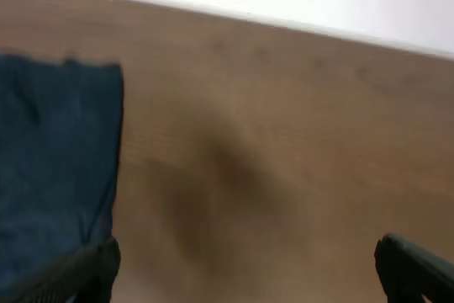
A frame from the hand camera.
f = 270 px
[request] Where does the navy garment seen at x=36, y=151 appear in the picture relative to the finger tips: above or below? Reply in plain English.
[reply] The navy garment seen at x=36, y=151 appears above the finger tips in the picture.
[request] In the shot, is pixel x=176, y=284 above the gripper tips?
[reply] No.
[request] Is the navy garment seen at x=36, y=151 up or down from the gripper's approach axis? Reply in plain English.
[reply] In the gripper's frame, pointing straight at the navy garment seen at x=36, y=151 requires the gripper to move down.
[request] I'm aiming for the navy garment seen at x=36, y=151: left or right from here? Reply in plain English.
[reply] To line up with the navy garment seen at x=36, y=151, the gripper must shift left.
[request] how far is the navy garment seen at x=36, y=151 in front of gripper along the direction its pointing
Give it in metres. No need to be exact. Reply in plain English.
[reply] Projected onto the approach axis, the distance from the fingertips to the navy garment seen at x=36, y=151 comes to 0.23 m.
